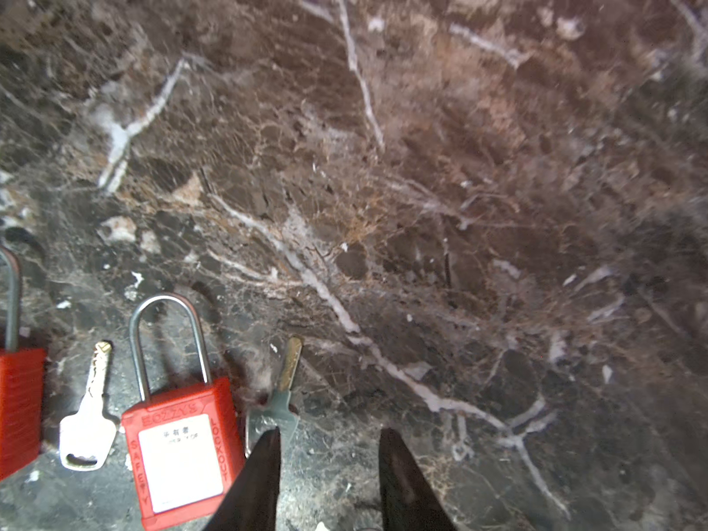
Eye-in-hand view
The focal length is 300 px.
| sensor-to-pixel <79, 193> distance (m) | 0.13 |
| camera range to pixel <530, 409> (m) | 0.16 |
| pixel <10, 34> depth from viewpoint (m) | 0.13 |
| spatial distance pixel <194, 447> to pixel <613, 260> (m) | 0.22 |
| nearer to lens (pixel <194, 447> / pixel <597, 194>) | pixel <194, 447> |
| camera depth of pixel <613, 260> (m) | 0.17 |
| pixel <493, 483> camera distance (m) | 0.15 |
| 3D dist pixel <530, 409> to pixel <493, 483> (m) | 0.04 |
